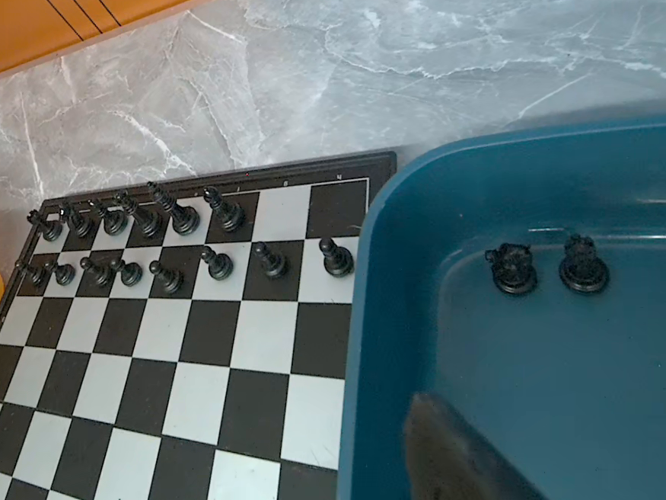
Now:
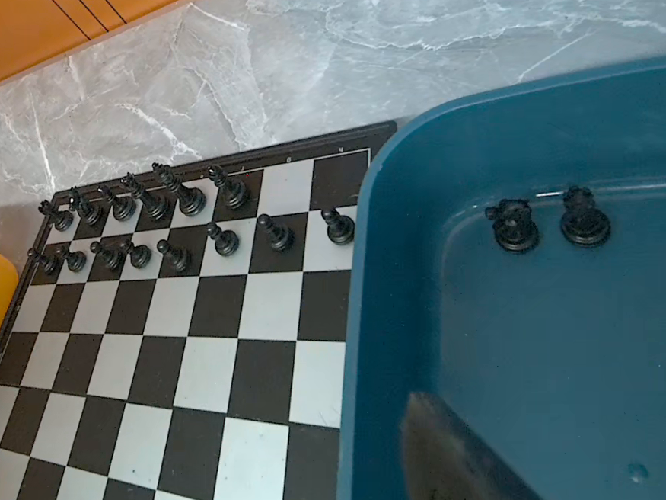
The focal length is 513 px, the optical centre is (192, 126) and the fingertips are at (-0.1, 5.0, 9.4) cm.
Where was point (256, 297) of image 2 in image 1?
[249, 325]
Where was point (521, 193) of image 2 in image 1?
[522, 238]
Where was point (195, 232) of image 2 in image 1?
[188, 253]
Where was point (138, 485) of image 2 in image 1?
out of view
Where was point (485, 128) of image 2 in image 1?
[490, 170]
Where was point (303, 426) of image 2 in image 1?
[295, 464]
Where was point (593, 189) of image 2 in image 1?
[594, 237]
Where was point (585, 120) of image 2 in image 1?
[590, 169]
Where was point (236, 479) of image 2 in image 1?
out of view
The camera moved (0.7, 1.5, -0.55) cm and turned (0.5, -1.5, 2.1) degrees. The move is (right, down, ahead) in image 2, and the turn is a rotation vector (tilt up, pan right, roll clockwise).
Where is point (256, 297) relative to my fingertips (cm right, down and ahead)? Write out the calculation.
Match in image 1: (249, 325)
Lens distortion: small
Corrected for the turn = (249, 325) rotated by (-0.5, 1.5, -2.1) degrees = (270, 328)
Parallax in y = 328 - 297 = 31 px
Pixels from centre = 328 - 126 = 202 px
Depth = (focal length * move down - pixels from centre * move ahead) / parallax = (513 * 1.5 - 202 * (-0.55)) / 31 = (769.5 - (-111.1)) / 31 = 880.6 / 31 = 28.4 cm
Right of the camera ≈ 3.5 cm
Down from the camera ≈ 8.9 cm
Offset = (right, down, depth) - fingertips = (3.5, 8.9, 28.4) - (-0.1, 5.0, 9.4) = (3.6, 3.9, 19.0) cm
Would the fingertips close on that exact spot? no
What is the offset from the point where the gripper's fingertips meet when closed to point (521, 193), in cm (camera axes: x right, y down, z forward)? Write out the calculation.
Match in image 1: (522, 238)
Lens distortion: small, but non-square pixels can throw off triangulation
Depth by eye ≈ 25.1 cm
Right of the camera ≈ 16.2 cm
Down from the camera ≈ 3.1 cm
Offset = (right, down, depth) - fingertips = (16.2, 3.1, 25.1) - (-0.1, 5.0, 9.4) = (16.3, -1.9, 15.7) cm
Would the fingertips close on that exact spot? no
